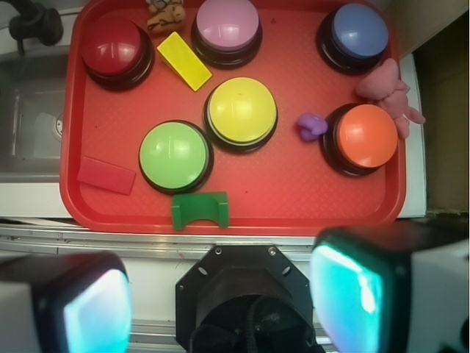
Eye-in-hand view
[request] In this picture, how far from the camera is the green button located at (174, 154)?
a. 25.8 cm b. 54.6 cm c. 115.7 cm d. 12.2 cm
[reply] a. 25.8 cm
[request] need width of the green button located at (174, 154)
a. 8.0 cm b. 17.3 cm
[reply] a. 8.0 cm
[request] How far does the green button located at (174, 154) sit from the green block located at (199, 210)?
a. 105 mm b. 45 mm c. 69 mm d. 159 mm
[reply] c. 69 mm
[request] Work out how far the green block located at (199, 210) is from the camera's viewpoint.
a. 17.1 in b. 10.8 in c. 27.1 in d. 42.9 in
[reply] b. 10.8 in
